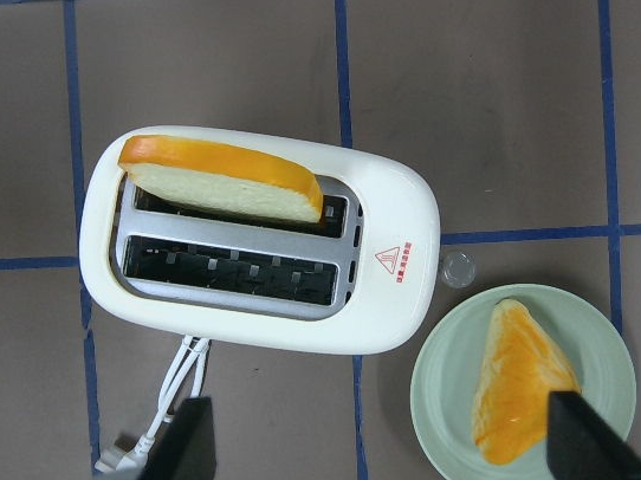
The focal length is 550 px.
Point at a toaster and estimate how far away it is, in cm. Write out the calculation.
Position in the image: (340, 284)
Endpoints: (83, 214), (437, 266)
Span in pixels = √((437 - 83)² + (266 - 214)²) = 358 px
True span ≈ 21.9 cm
Depth = focal length × true span / span in pixels = 550 × 21.9 / 358 = 33.6 cm
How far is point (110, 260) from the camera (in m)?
0.336
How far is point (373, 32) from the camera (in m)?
0.497
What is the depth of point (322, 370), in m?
0.504
